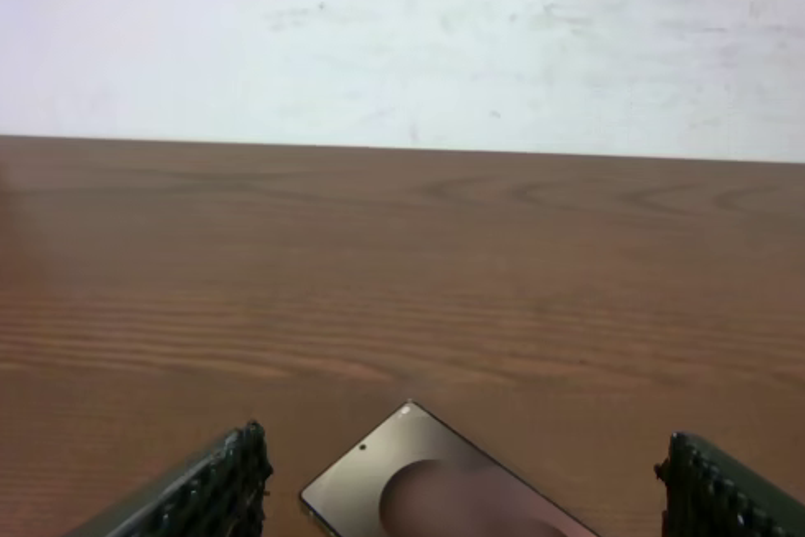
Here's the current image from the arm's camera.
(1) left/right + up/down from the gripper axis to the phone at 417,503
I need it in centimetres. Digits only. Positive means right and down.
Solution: [-2.8, +13.3]
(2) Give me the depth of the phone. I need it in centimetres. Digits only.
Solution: 24.8
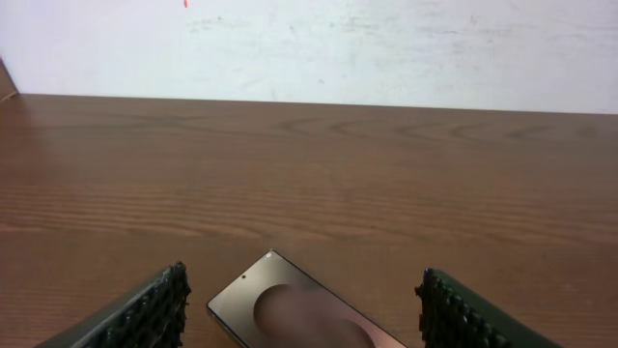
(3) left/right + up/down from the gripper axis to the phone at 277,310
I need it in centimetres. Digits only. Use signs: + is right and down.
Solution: [-2.6, +13.4]
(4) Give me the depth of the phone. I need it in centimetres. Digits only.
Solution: 24.8
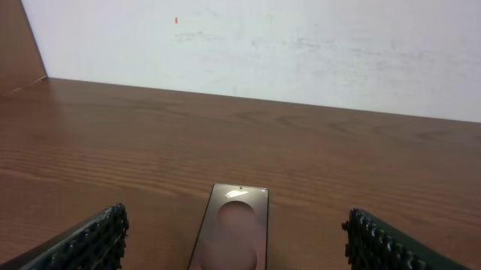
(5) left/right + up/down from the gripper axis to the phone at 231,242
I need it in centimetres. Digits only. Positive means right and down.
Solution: [-1.2, +15.6]
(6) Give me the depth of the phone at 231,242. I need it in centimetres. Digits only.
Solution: 27.3
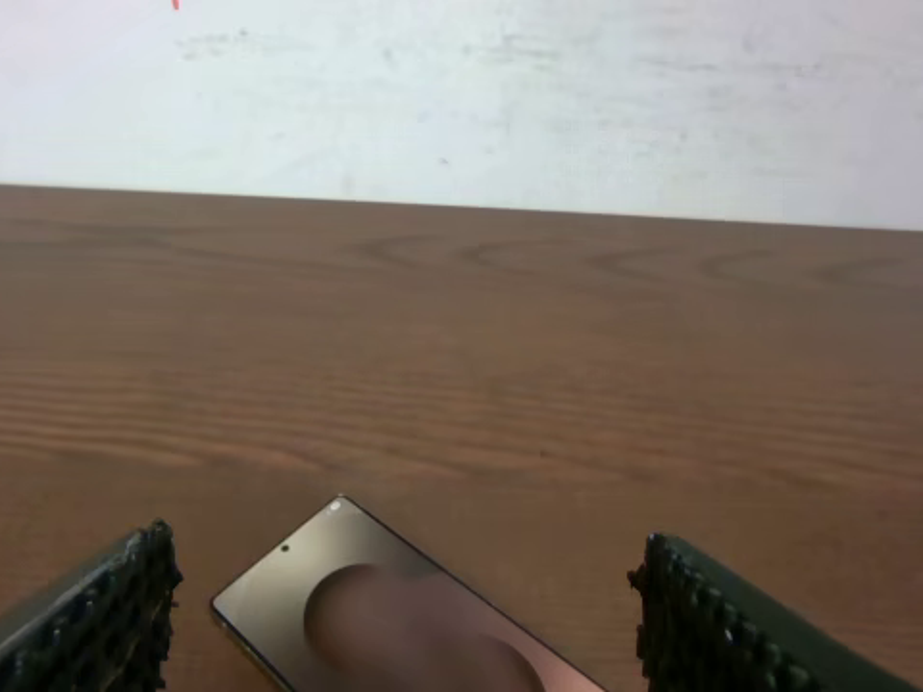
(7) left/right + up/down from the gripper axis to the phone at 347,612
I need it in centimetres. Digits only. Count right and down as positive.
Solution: [-2.9, +13.2]
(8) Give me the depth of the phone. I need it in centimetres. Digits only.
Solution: 24.8
